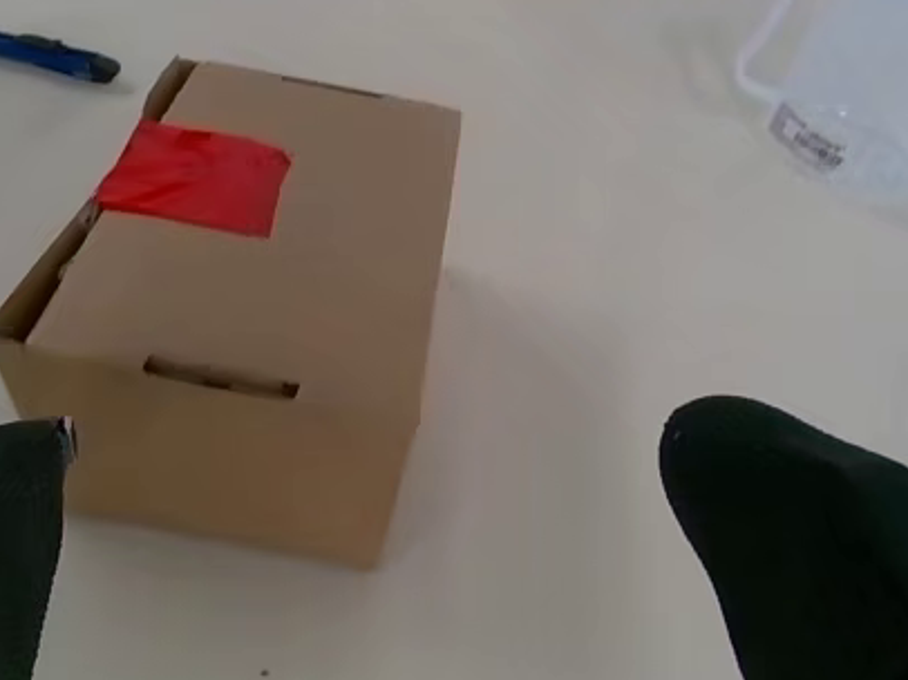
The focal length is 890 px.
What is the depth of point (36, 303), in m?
0.193
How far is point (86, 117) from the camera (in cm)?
36.3
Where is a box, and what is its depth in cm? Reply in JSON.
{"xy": [235, 374], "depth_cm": 18.6}
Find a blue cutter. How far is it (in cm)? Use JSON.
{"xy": [32, 50], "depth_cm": 36.9}
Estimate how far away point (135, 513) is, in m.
0.226
